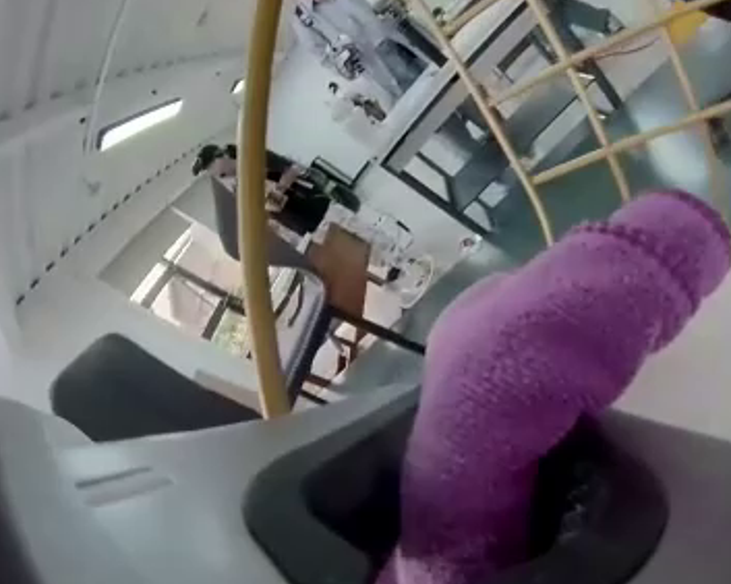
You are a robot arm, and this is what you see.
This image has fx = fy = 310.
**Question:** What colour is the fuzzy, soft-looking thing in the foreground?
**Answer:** Purple

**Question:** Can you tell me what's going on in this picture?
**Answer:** A fuzzy purple cloth-like item is held close to the camera in front of yellow bars, with a tilted view of a bright room containing tables, a chair and a window behind it.

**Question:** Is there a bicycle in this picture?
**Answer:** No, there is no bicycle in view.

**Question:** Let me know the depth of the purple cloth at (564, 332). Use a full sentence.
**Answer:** The purple cloth at (564, 332) lies at roughly 54 mm from the camera.

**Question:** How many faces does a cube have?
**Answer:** A cube has six faces.

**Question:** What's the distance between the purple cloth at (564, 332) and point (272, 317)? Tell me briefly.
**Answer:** The purple cloth at (564, 332) and point (272, 317) are 131 mm apart.

